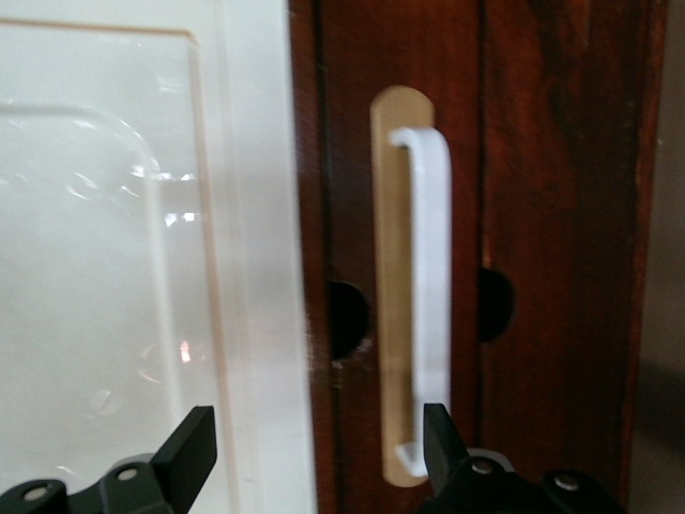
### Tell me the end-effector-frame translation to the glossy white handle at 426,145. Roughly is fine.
45 mm right; 98 mm up; 22 mm forward

